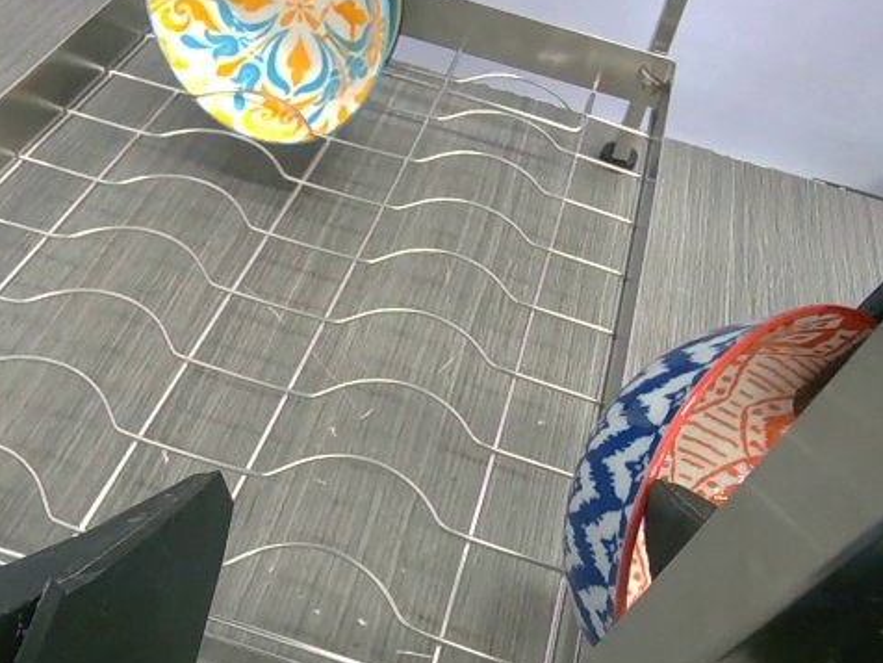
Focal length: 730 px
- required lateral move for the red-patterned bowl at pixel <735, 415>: right
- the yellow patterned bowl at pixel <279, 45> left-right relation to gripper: left
